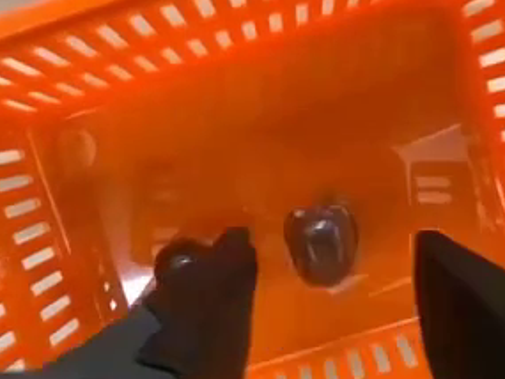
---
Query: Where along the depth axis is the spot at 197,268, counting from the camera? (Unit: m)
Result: around 0.086 metres
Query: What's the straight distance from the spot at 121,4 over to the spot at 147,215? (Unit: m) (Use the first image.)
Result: around 0.071 metres
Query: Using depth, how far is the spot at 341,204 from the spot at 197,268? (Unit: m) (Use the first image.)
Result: around 0.082 metres
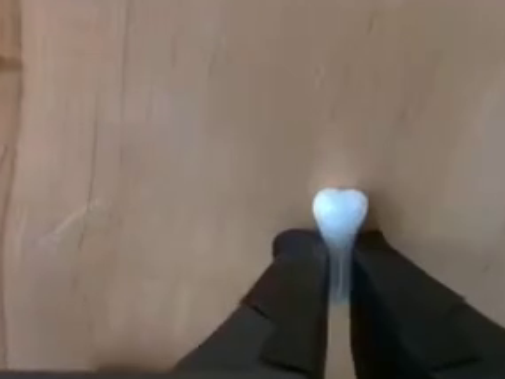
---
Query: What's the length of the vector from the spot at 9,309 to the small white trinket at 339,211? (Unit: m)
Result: around 0.069 metres
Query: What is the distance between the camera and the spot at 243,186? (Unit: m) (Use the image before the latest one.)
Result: around 0.162 metres
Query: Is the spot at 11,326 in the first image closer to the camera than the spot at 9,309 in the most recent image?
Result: no
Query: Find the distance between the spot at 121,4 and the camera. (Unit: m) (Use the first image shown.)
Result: around 0.107 metres
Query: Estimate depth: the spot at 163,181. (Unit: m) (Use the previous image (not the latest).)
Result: around 0.163 metres
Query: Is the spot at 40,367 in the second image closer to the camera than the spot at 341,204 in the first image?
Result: yes
